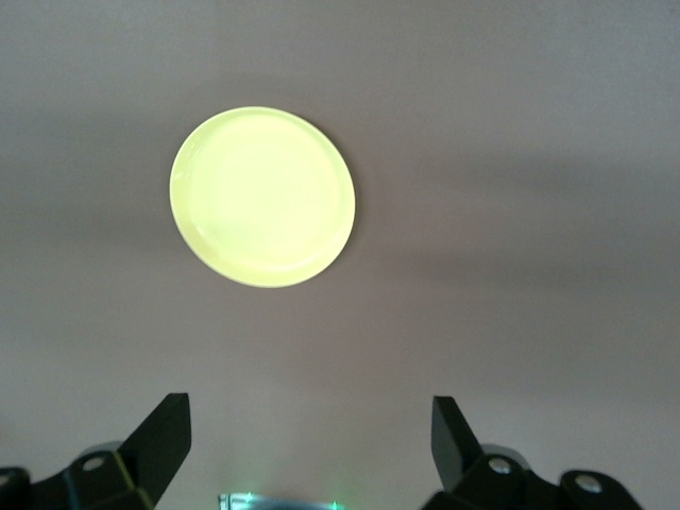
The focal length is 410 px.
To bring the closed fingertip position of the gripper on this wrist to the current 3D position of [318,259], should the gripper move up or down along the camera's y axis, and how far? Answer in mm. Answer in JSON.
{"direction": "up", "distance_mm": 56}

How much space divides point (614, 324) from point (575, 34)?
31.4cm

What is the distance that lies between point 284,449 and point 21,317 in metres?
0.38

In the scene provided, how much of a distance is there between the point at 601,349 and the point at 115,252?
0.57 metres

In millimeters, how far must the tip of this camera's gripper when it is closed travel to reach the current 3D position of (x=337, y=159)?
281

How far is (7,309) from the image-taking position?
1.645 feet

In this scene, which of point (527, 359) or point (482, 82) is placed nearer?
point (482, 82)

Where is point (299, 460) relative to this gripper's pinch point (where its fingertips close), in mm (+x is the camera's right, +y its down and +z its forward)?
(-52, 233, 422)

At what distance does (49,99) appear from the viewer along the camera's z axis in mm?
396

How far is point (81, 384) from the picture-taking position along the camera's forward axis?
54.6cm

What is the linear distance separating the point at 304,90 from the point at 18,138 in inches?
11.68

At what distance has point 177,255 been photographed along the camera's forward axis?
46.0 cm

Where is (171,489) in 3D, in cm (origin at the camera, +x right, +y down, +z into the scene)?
(-26.4, 35.9, 62.7)

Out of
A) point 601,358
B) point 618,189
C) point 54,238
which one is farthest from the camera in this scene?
point 601,358

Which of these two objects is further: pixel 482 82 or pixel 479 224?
pixel 479 224

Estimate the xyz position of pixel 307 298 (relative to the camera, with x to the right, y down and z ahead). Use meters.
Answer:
(-0.040, 0.048, 0.474)

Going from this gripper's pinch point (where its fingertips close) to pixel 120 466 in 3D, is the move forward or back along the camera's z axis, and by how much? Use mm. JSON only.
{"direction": "back", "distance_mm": 57}

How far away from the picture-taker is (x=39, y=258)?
469mm

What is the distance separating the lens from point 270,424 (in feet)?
1.83

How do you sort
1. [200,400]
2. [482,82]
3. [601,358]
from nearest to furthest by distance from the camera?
[482,82] < [601,358] < [200,400]

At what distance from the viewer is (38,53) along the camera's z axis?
1.245 feet

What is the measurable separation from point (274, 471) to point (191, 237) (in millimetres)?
377

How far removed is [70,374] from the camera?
54.0cm

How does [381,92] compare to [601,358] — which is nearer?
[381,92]

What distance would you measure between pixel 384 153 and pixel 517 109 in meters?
0.13

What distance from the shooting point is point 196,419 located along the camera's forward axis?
56.2 cm

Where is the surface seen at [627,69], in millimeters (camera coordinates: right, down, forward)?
(252, -166, 361)
